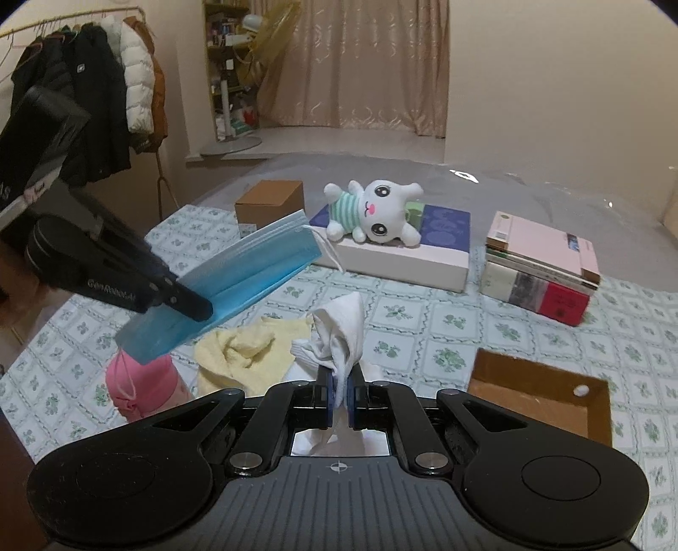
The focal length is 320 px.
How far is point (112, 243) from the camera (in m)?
0.181
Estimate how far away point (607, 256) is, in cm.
68.2
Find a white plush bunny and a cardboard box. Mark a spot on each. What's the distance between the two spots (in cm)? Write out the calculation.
White plush bunny: at (373, 213), depth ≈ 58.0 cm
Cardboard box: at (269, 201), depth ≈ 71.0 cm
Difference across the image ≈ 23.4 cm
Depth difference = 71.0 - 58.0 = 13.0 cm
Straight-line distance = sqrt(difference across the image^2 + depth difference^2) = sqrt(23.4^2 + 13.0^2) = 26.8 cm
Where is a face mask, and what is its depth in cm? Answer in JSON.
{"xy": [248, 270], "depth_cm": 22.9}
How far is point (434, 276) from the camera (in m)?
0.580
